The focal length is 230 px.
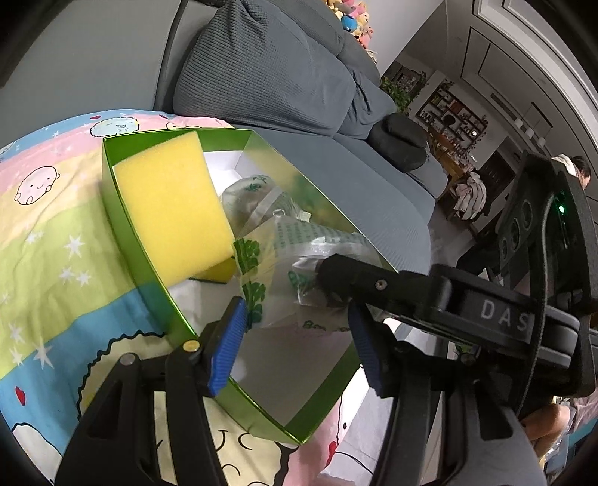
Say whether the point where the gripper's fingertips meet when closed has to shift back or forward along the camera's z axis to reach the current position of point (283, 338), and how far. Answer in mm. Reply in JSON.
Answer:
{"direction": "forward", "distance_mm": 66}

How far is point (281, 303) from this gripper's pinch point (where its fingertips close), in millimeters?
19

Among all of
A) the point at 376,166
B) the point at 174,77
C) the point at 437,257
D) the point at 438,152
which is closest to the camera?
the point at 174,77

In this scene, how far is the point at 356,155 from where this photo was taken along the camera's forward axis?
0.909 metres

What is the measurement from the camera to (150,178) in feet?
0.407

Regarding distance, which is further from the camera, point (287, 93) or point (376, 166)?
point (376, 166)

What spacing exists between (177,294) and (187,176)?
0.326ft

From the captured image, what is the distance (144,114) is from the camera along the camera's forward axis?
334 mm

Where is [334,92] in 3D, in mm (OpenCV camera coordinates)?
(126, -561, 706)

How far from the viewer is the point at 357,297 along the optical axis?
0.325 feet

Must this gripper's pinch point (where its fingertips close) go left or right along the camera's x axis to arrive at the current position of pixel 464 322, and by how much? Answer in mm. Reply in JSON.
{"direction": "right", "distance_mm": 52}

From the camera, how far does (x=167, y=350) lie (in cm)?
13.9

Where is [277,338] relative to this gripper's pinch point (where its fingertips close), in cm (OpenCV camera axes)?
(-2.0, 5.1, 6.4)

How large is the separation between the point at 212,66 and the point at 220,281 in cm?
43.5

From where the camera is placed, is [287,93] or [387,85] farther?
[387,85]

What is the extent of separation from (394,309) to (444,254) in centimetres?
281.2

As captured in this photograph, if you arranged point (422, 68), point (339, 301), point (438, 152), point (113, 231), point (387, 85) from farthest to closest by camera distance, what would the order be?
point (422, 68) → point (438, 152) → point (387, 85) → point (113, 231) → point (339, 301)

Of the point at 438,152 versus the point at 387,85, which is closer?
the point at 387,85

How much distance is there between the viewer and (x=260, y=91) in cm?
43.1

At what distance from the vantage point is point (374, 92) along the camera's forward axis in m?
0.973

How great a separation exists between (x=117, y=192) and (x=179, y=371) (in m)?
0.125

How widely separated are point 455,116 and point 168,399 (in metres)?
5.272

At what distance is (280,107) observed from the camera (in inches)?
20.18

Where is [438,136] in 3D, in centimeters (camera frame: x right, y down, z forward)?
(199.9, -155.5, 259.8)

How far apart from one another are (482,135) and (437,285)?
5150mm

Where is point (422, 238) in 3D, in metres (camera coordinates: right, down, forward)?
(0.367, -0.017, 0.623)

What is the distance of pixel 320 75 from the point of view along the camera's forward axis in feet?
1.932
